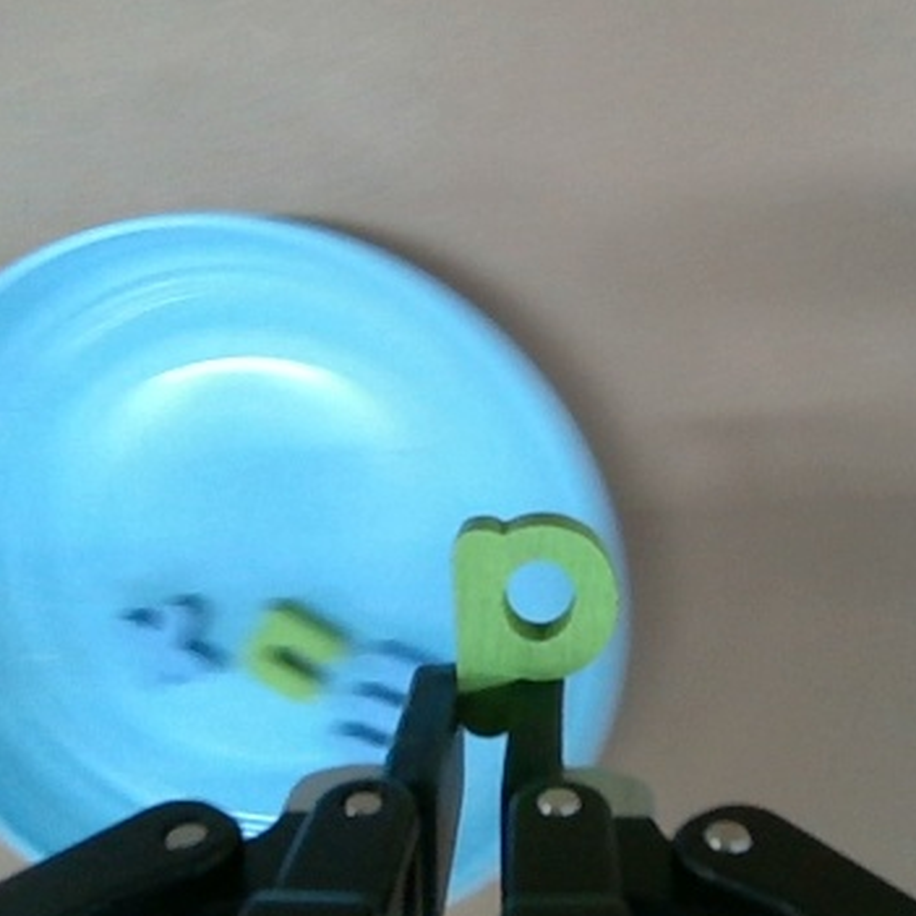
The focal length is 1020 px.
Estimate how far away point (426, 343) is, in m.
0.25
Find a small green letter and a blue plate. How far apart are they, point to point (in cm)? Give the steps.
Small green letter: pixel (502, 645), depth ≈ 14.9 cm
Blue plate: pixel (202, 442), depth ≈ 27.2 cm
Gap in the image plane ≈ 8.9 cm
Depth gap = 27.2 - 14.9 = 12.3 cm
Straight-line distance = √(gap in the image plane² + depth gap²) = √(8.9² + 12.3²) = 15.2 cm
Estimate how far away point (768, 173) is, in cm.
24.9
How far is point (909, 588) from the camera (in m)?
0.27
